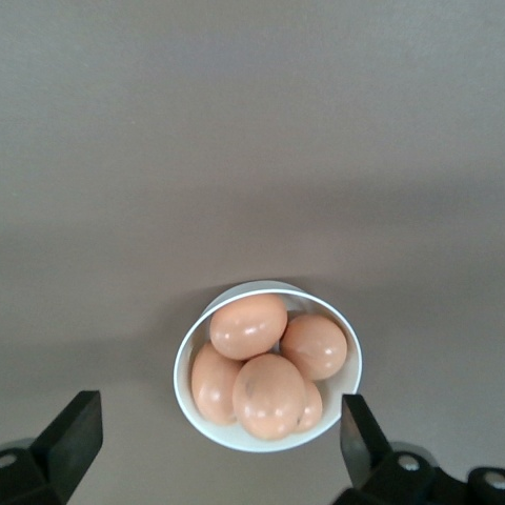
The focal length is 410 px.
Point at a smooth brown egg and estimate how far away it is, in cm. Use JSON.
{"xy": [314, 404], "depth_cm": 26.1}
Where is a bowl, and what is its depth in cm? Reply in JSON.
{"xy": [299, 302], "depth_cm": 26.6}
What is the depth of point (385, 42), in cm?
24.2
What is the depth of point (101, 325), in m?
0.28
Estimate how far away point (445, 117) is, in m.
0.26
